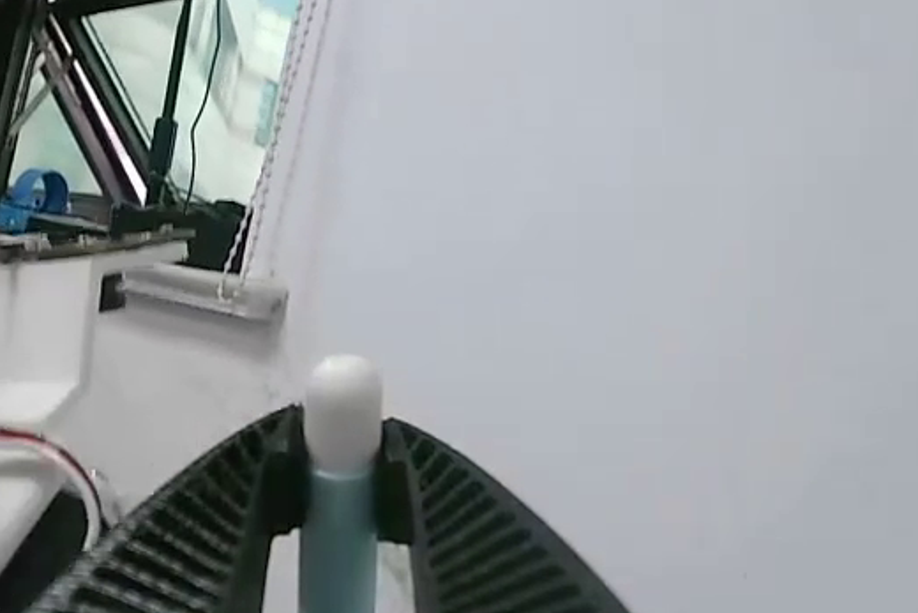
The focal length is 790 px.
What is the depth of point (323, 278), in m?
0.637
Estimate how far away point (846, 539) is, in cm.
39.2
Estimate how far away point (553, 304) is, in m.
0.514
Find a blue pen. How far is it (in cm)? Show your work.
Pixel: (339, 589)
Endpoints: (305, 522), (374, 526)
Apparent size = √((374 − 305)² + (526 − 522)²) = 69 px
True size ≈ 1.1 cm
Depth = focal length × true size / apparent size = 790 × 1.1 / 69 = 12.6 cm
